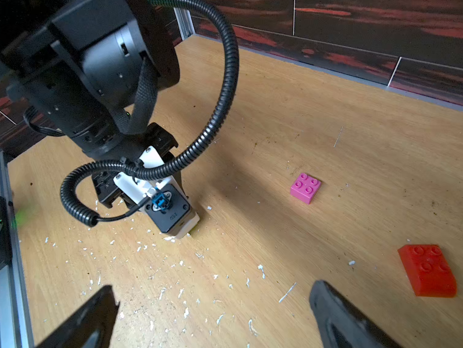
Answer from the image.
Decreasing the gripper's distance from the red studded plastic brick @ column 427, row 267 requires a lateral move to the right.
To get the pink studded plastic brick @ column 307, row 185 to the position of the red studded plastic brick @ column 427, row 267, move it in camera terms 8.9cm right, 7.9cm down and 8.4cm back.
